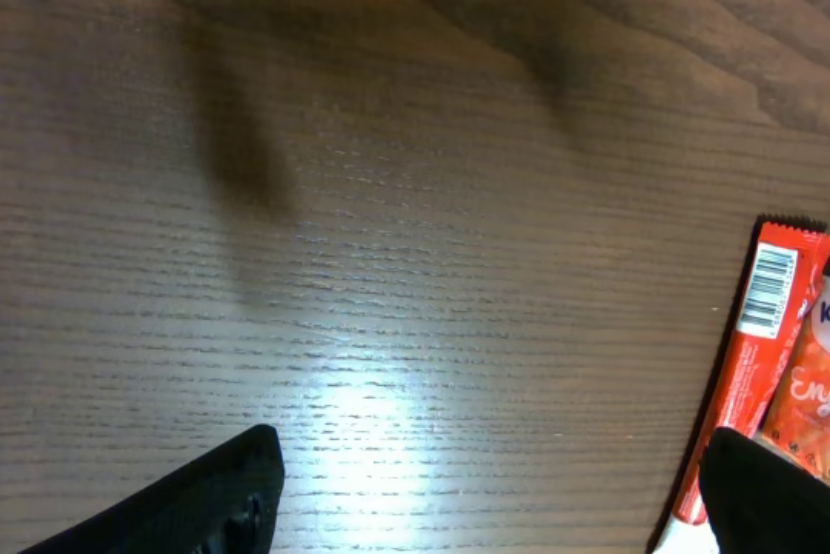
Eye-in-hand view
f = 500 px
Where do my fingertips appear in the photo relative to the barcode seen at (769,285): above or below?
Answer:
below
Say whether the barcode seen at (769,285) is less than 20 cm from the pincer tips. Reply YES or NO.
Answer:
YES
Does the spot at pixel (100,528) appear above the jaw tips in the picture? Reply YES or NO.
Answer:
NO
